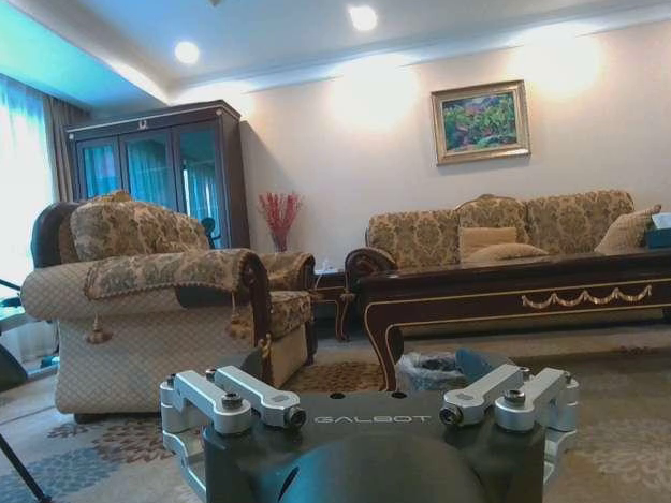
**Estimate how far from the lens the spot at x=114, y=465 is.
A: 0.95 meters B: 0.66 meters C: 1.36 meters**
C

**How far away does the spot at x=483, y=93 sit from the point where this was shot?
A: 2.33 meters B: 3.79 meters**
B

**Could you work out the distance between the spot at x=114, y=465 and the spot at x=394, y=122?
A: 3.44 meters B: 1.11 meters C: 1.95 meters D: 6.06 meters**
A

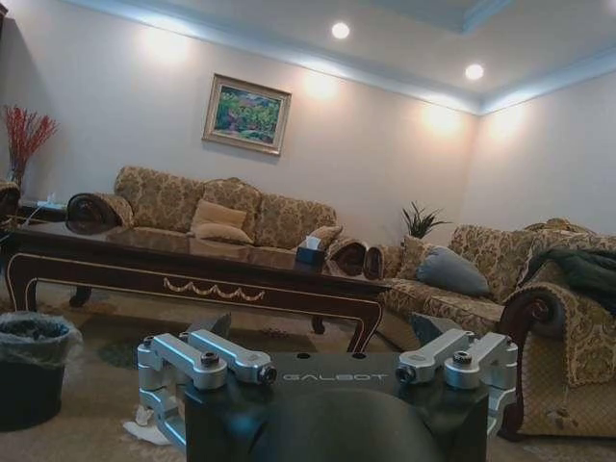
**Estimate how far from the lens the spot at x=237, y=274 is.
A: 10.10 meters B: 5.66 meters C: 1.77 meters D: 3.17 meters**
C

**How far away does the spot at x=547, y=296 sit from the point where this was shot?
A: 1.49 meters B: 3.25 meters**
A

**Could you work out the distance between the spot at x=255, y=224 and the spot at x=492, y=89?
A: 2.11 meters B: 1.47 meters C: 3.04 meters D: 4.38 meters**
C

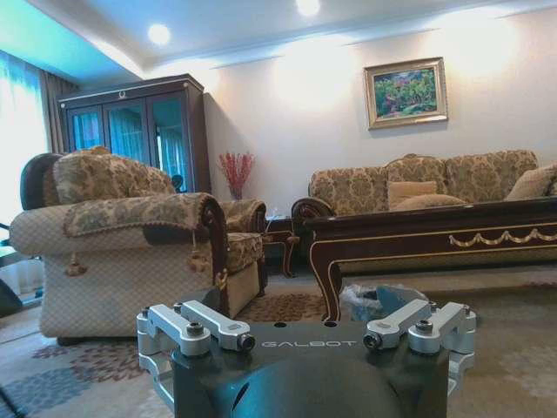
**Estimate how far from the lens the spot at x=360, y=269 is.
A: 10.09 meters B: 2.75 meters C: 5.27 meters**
B

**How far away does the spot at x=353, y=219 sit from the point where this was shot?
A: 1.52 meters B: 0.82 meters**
A

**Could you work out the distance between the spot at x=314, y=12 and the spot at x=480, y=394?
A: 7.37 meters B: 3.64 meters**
B

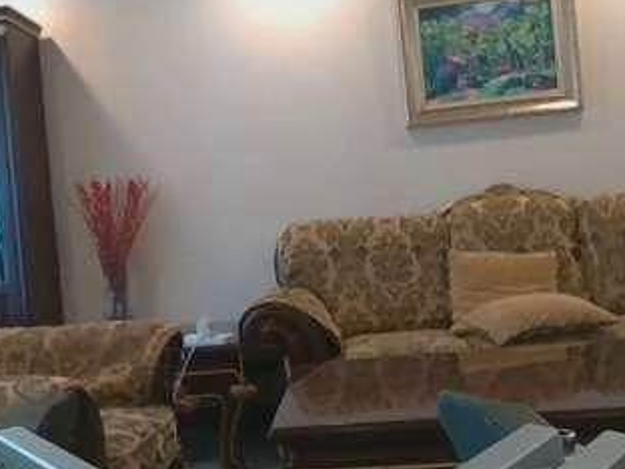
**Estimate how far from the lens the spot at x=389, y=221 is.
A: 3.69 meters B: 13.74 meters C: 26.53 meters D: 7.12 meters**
A

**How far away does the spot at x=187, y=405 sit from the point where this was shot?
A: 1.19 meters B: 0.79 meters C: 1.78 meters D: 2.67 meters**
D

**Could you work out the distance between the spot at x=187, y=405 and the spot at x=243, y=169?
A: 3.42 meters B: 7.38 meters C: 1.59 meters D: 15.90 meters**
C

